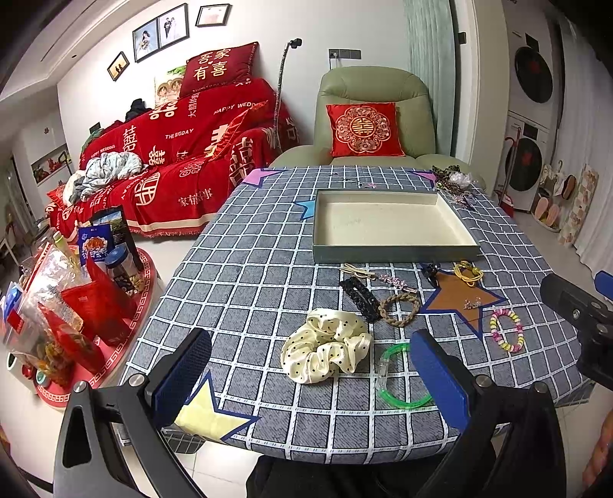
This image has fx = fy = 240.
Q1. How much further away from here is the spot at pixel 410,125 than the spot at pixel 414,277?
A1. Approximately 0.827 m

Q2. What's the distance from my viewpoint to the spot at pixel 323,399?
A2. Approximately 0.214 m

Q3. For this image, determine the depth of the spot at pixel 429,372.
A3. Approximately 0.082 m

